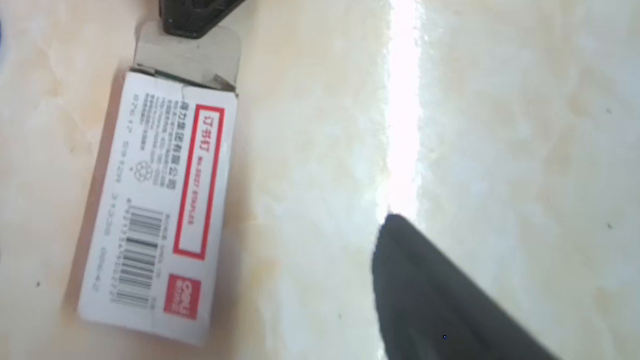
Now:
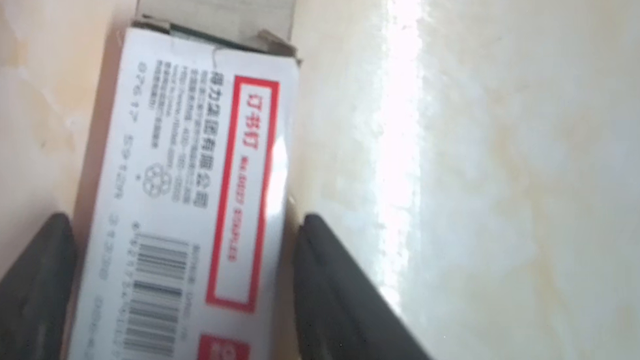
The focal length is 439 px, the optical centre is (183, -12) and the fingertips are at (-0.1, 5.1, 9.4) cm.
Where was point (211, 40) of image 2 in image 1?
[181, 80]
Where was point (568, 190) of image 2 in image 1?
[427, 193]
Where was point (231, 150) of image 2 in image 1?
[191, 152]
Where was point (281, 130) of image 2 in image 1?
[225, 139]
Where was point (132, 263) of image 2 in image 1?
[126, 225]
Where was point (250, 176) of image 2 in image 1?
[203, 169]
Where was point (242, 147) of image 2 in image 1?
[199, 150]
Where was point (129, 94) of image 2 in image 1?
[127, 115]
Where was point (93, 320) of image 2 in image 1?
[99, 263]
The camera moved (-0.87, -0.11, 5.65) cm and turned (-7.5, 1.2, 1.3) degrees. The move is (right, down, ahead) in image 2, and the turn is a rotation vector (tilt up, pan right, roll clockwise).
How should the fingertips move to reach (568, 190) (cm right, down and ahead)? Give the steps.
In image 1: (427, 193)
Lens distortion: small
Without the rotation = (427, 193) rotated by (7.5, -1.2, -1.3) degrees = (407, 120)
Shift in x = 407 − 568 = -161 px
Pixels from centre = 407 − 183 = 224 px
Depth = (focal length × move right − pixels from centre × move ahead) / shift = (439 × (-0.87) − 224 × 5.65) / (-161) = (-381.93 − 1265.6) / (-161) = -1647.53 / (-161) = 10.2 cm
Right of the camera ≈ 9.0 cm
Down from the camera ≈ 4.4 cm
From the fingertips = (right, down, depth) − fingertips = (9.0, 4.4, 10.2) − (-0.1, 5.1, 9.4) = (9.1, -0.7, 0.8) cm
Between the fingers? no
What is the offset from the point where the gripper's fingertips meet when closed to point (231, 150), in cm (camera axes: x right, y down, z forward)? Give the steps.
In image 1: (191, 152)
Lens distortion: small, but non-square pixels can throw off triangulation
Estimated depth ≈ 9.5 cm
Right of the camera ≈ 1.0 cm
Down from the camera ≈ 3.3 cm
From the fingertips = (right, down, depth) − fingertips = (1.0, 3.3, 9.5) − (-0.1, 5.1, 9.4) = (1.1, -1.8, 0.1) cm
Between the fingers? maybe
